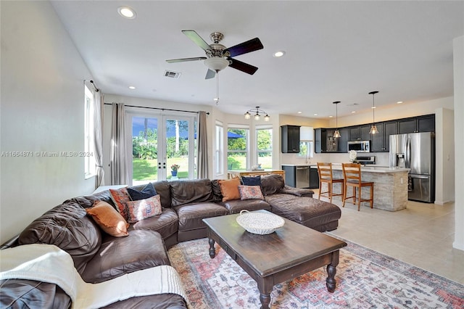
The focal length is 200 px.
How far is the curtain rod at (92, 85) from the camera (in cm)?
338.6
